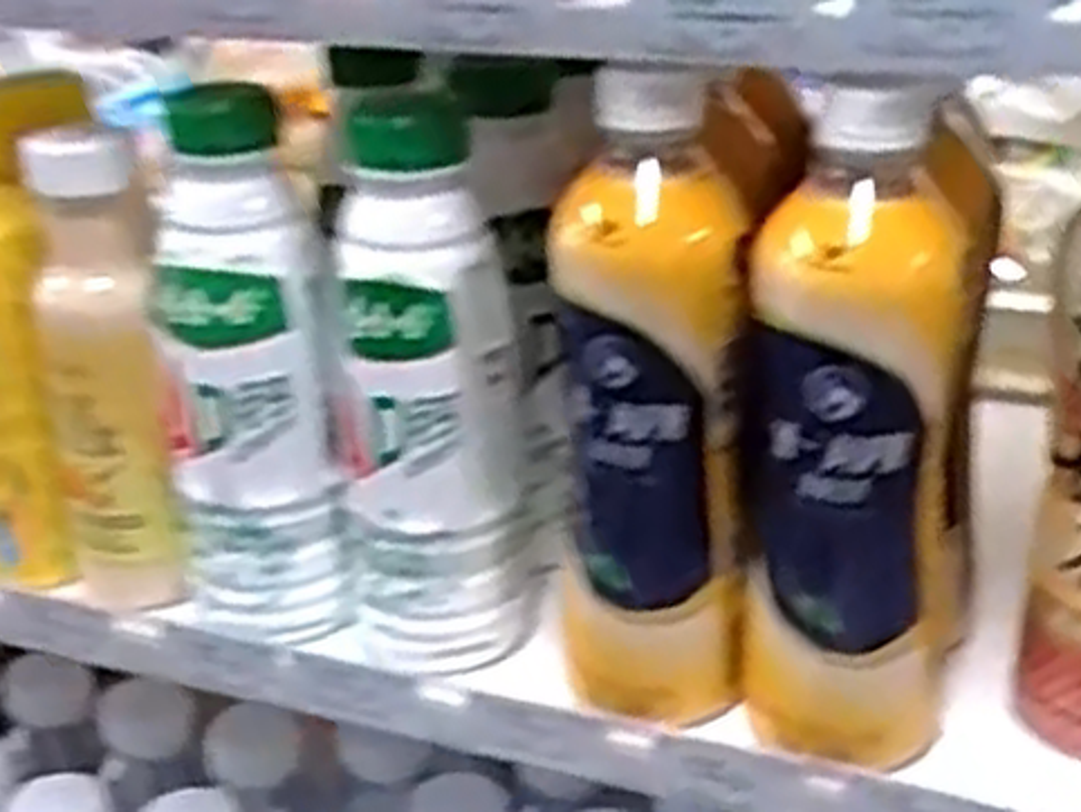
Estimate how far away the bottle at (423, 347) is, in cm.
53.1
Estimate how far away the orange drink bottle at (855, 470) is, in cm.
45.9
